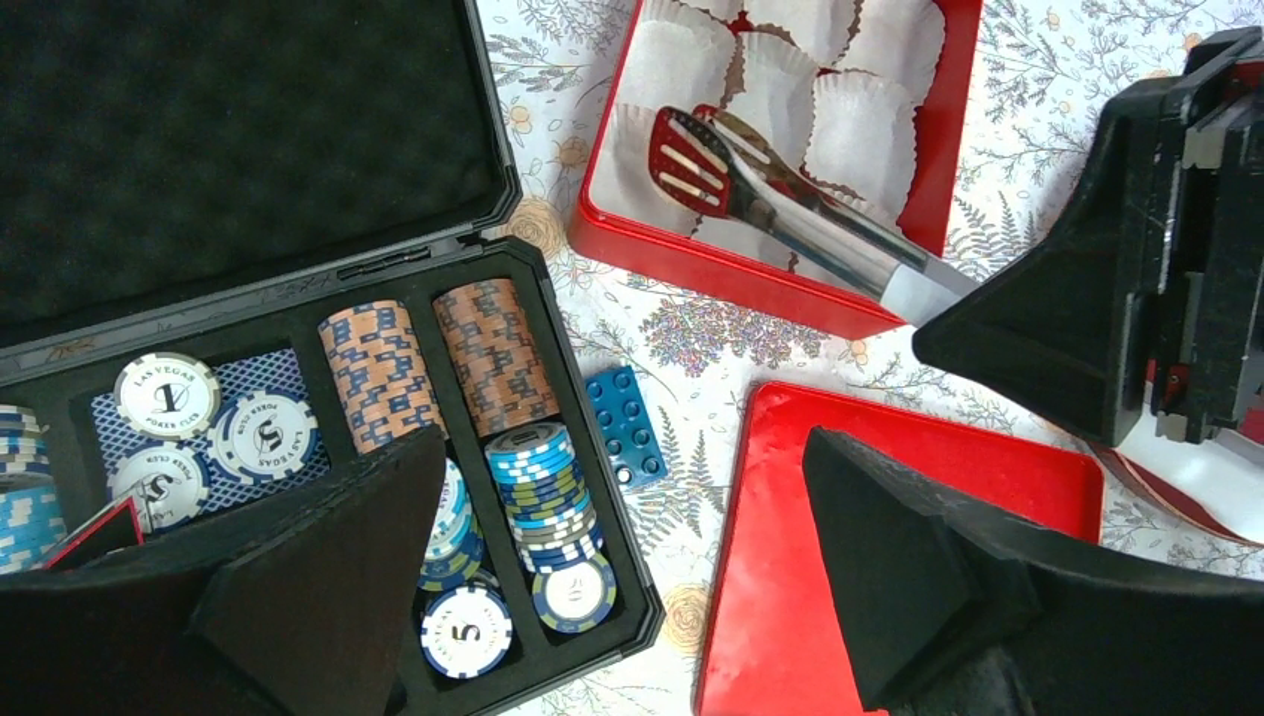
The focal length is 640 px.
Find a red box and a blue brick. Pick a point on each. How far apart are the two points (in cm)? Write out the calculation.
Red box: at (744, 281), depth: about 34.9 cm
Blue brick: at (623, 428), depth: about 34.6 cm
Difference across the image: about 10.3 cm
Depth difference = 34.9 - 34.6 = 0.3 cm
Straight-line distance = sqrt(difference across the image^2 + depth difference^2) = sqrt(10.3^2 + 0.3^2) = 10.3 cm
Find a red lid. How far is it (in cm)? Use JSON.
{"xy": [775, 569], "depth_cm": 37.1}
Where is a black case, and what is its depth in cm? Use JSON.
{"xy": [240, 134], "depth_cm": 27.0}
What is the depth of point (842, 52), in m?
0.41
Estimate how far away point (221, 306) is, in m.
0.28
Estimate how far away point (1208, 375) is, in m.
0.16
